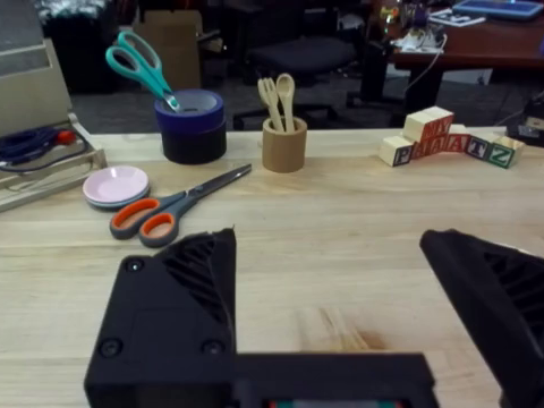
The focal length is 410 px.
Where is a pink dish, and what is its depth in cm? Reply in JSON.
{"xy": [115, 185], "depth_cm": 52.3}
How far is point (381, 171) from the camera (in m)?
0.557
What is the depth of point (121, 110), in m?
2.871
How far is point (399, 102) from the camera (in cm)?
274.0
